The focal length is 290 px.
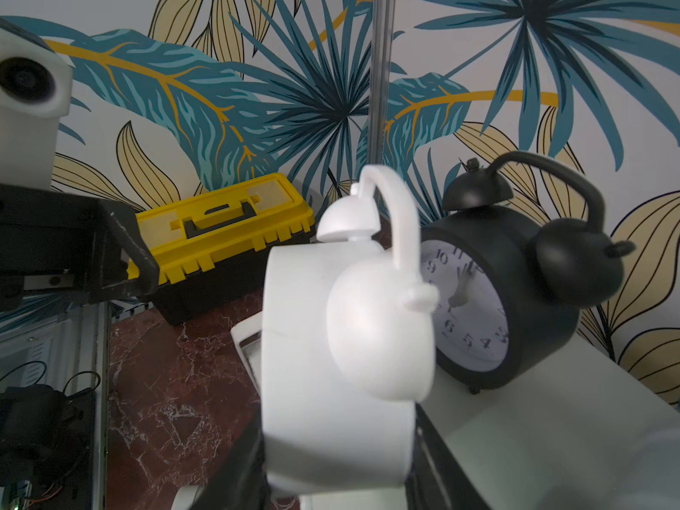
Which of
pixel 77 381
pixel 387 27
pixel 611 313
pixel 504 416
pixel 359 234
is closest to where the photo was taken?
pixel 359 234

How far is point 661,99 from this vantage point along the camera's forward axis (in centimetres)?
32.7

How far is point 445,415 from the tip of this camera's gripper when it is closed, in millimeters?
97

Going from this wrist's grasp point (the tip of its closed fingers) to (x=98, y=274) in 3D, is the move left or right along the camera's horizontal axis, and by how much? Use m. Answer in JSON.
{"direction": "left", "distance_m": 0.159}

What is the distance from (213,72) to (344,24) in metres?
0.281

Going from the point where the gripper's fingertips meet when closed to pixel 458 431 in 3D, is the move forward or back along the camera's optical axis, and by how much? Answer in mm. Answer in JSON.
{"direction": "forward", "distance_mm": 62}

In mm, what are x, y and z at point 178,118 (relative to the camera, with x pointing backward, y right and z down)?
(-526, -300, -237)

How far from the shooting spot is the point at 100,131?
479 millimetres

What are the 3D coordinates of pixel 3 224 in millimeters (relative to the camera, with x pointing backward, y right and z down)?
(-157, -188, -16)

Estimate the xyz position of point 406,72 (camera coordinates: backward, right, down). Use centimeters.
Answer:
(-62.5, 14.4, -37.3)

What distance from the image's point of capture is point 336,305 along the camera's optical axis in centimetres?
7.7

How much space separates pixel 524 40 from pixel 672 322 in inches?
16.28

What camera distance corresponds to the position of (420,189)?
711 millimetres

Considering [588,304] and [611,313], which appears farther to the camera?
[611,313]

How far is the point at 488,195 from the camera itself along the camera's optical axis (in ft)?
0.475

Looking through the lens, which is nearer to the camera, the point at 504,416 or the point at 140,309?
the point at 504,416

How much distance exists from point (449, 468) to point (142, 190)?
670mm

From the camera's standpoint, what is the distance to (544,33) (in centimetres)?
39.6

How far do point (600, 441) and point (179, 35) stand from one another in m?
0.661

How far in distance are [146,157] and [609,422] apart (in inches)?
26.98

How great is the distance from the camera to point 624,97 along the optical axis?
352mm

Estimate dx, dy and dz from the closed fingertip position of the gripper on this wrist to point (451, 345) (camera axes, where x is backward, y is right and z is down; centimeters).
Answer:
(-7.8, 6.7, 0.1)

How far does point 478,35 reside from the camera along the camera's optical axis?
0.470 meters

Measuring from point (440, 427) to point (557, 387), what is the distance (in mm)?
77

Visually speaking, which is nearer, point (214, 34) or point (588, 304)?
point (588, 304)

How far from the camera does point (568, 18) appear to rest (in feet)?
1.211

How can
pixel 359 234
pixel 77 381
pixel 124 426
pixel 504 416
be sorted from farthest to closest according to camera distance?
pixel 77 381 > pixel 124 426 > pixel 504 416 > pixel 359 234
